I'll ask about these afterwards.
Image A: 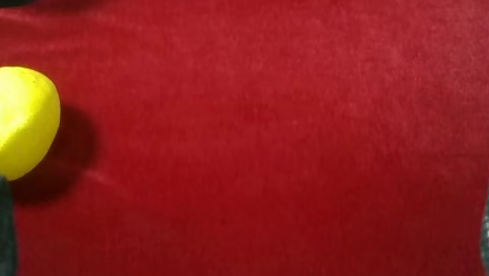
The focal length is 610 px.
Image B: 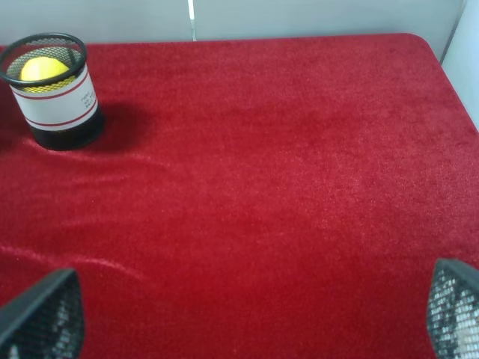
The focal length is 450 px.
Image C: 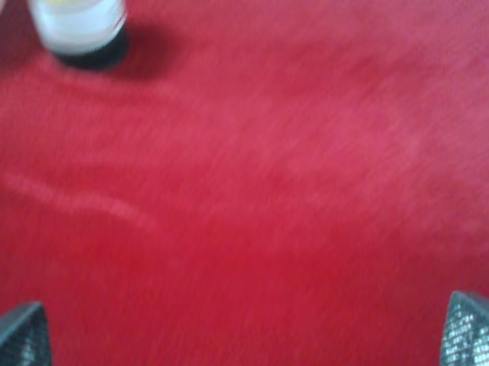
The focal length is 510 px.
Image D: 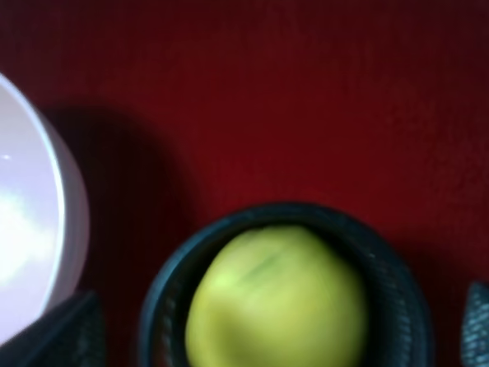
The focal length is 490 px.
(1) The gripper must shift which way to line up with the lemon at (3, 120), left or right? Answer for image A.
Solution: left
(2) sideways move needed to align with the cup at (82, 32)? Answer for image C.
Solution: left by 13.2 cm
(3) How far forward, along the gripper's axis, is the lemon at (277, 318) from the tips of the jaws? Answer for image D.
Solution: 2.6 cm
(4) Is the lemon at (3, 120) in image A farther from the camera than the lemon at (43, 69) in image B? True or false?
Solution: false
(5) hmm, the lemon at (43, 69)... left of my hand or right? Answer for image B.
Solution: left
